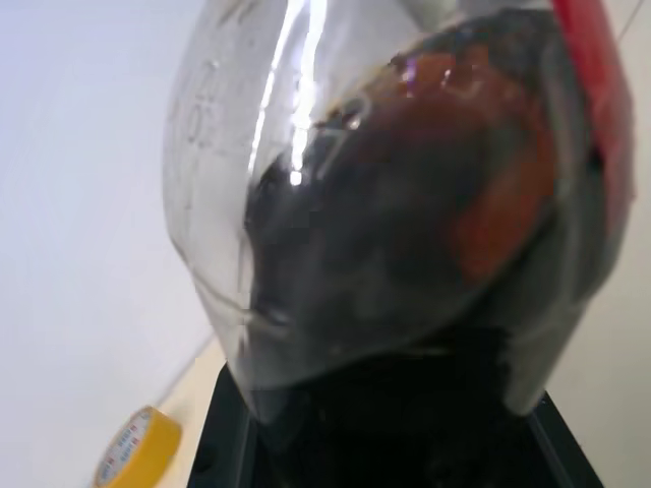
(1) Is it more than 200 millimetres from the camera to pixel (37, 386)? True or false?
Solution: True.
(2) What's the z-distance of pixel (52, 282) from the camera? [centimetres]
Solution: 50.9 centimetres.
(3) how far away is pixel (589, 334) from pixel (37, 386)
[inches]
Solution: 23.0 inches.
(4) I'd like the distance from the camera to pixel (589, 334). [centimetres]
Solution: 19.9 centimetres.
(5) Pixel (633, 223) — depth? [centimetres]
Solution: 22.5 centimetres.
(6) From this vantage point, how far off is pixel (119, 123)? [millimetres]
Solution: 510 millimetres.
